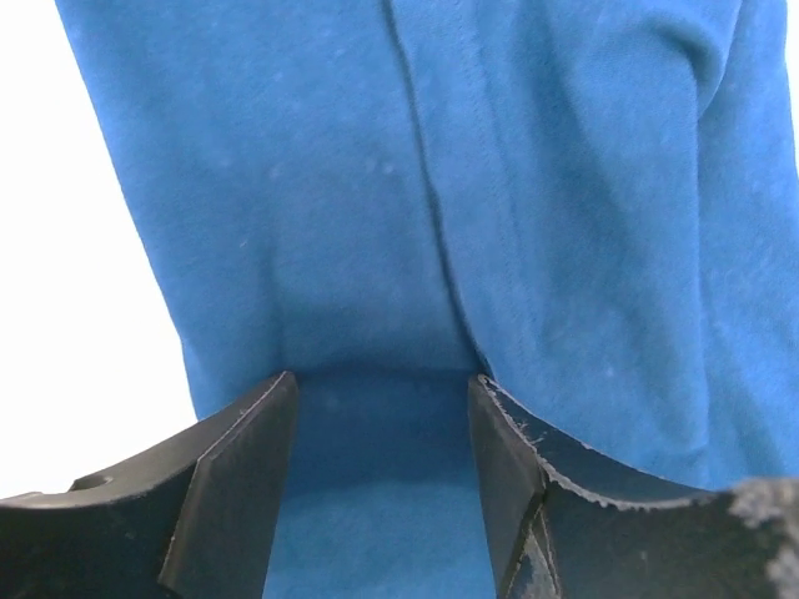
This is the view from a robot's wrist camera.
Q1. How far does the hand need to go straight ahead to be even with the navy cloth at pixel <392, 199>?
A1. ~4 centimeters

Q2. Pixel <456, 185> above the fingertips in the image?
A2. yes

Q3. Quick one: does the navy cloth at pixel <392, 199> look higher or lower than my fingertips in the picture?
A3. higher

